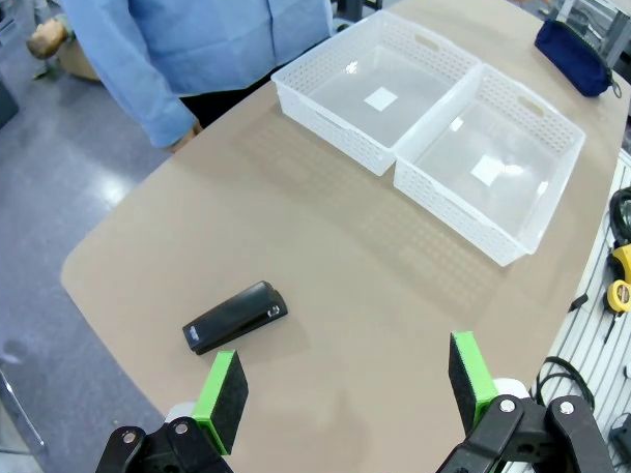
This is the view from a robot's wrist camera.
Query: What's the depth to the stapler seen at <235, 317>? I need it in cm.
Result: 39.0 cm
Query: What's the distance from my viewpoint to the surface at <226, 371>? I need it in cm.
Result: 12.2 cm
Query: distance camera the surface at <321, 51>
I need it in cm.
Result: 55.6 cm
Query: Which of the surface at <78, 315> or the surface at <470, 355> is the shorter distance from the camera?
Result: the surface at <470, 355>
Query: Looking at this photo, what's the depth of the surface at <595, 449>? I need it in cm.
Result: 6.2 cm
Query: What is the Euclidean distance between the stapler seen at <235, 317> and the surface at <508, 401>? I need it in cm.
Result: 33.6 cm
